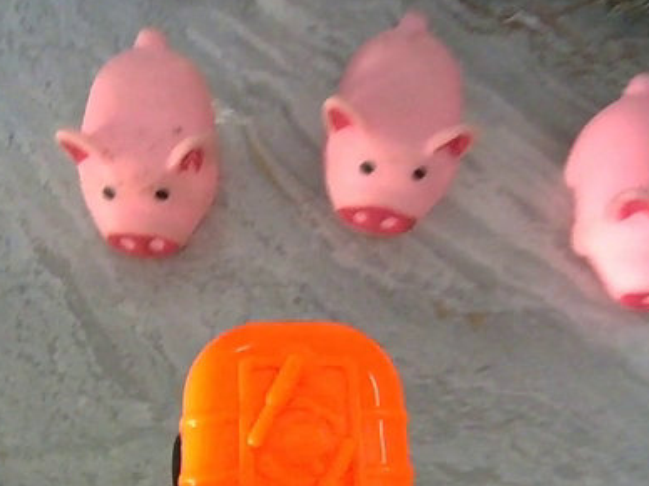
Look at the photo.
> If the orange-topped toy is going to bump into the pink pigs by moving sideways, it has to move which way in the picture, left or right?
right
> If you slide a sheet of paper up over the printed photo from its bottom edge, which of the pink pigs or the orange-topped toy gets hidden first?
the orange-topped toy
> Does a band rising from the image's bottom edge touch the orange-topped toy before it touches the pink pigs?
yes
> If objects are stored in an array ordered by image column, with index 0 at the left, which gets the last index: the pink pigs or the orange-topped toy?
the pink pigs
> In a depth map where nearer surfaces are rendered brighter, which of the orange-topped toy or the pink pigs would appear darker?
the pink pigs
